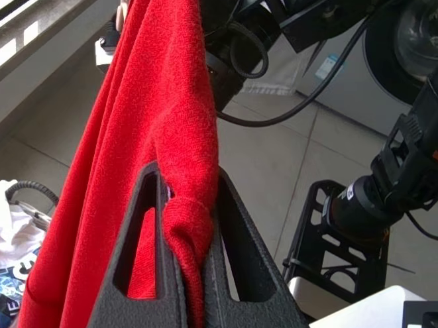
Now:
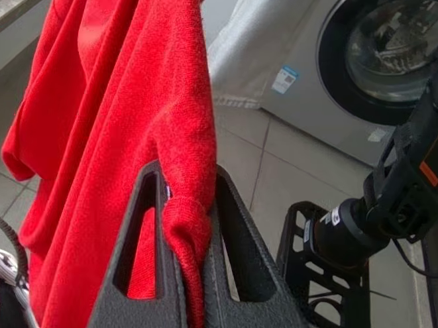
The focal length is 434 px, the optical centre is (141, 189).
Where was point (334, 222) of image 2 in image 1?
[348, 197]
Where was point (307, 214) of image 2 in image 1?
[328, 191]
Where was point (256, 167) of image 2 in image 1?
[301, 155]
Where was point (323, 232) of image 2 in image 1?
[338, 207]
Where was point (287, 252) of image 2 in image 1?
[305, 225]
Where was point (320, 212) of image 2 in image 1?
[339, 189]
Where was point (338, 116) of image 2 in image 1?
[388, 104]
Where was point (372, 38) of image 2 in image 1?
[426, 22]
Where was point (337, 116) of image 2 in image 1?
[388, 104]
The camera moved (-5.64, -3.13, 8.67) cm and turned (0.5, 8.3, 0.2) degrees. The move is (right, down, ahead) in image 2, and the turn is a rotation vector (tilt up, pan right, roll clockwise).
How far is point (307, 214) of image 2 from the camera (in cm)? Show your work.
In image 1: (328, 191)
Lens distortion: small
Without the rotation = (328, 191) rotated by (-0.5, -8.3, -0.2) degrees = (257, 194)
Disparity in x = 257 - 307 = -50 px
Pixels from centre = 257 - 141 = 116 px
Depth = (focal length * move right - pixels from centre * move ahead) / disparity = (434 * (-5.64) - 116 * 8.67) / (-50) = (-2447.76 - 1005.72) / (-50) = -3453.48 / (-50) = 69.1 cm
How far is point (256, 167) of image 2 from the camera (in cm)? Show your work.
In image 1: (301, 155)
Lens distortion: small
Without the rotation = (301, 155) rotated by (-0.5, -8.3, -0.2) degrees = (233, 160)
Disparity in x = 233 - 256 = -23 px
Pixels from centre = 233 - 141 = 92 px
Depth = (focal length * move right - pixels from centre * move ahead) / disparity = (434 * (-5.64) - 92 * 8.67) / (-23) = (-2447.76 - 797.64) / (-23) = -3245.4 / (-23) = 141.1 cm
